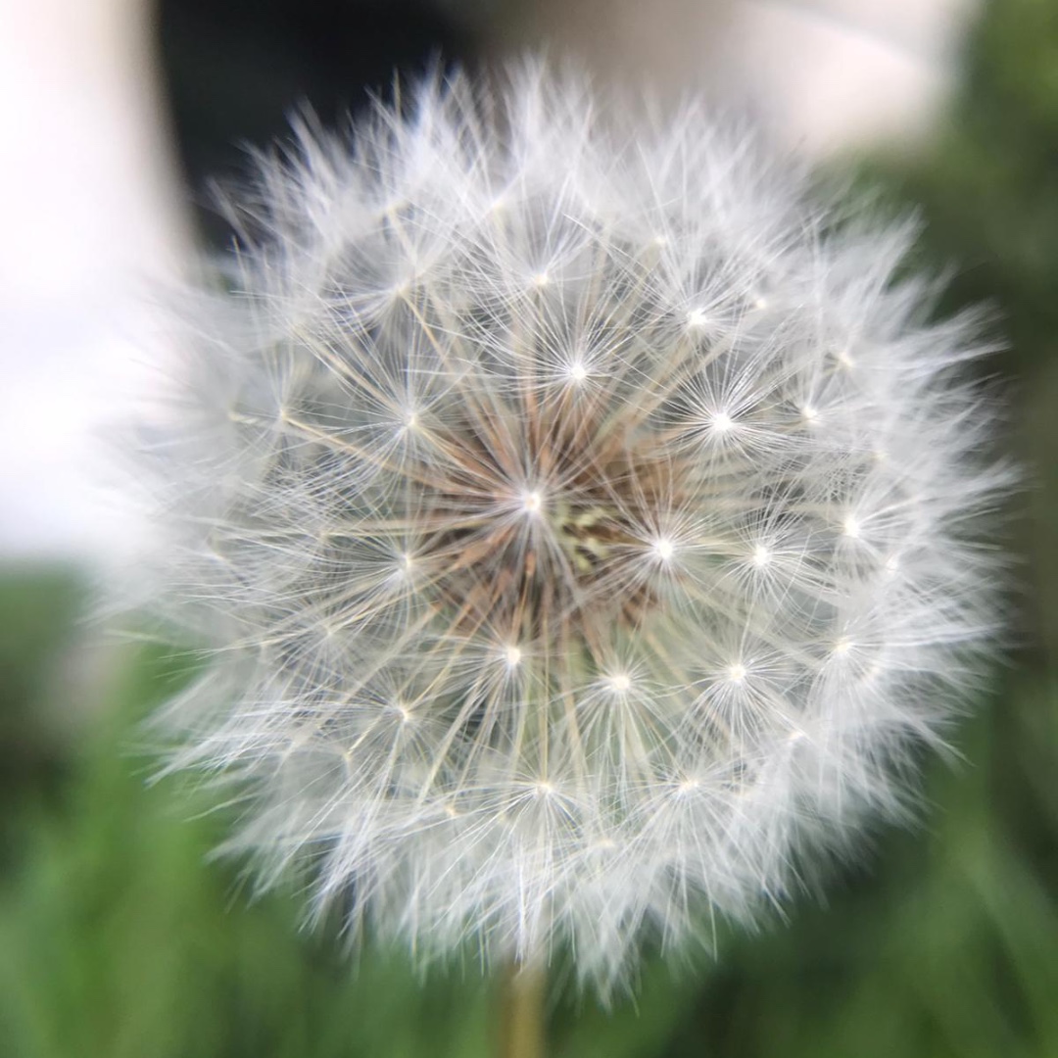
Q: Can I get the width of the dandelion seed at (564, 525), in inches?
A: 1.7 in
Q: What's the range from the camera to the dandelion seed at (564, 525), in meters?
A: 0.062 m
